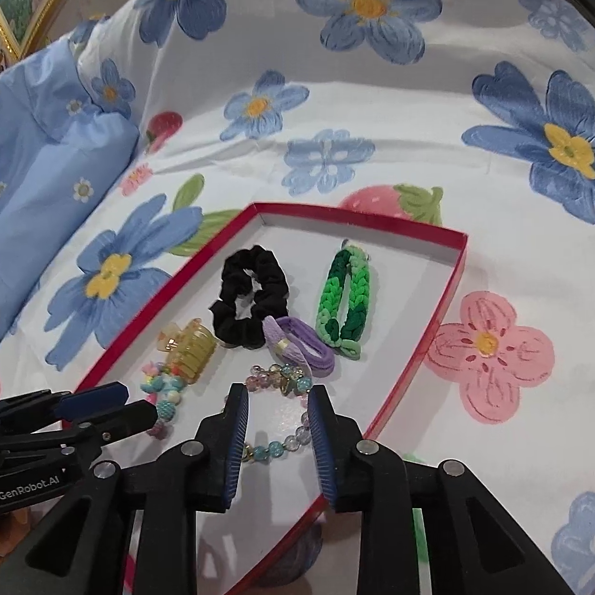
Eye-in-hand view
- the black scrunchie near x=270, y=302 len (inches): 3.0
- viewer distance to the red-rimmed white tray near x=415, y=262 (inches): 7.5
- distance from camera to the black scrunchie near x=270, y=302 (inches): 7.8
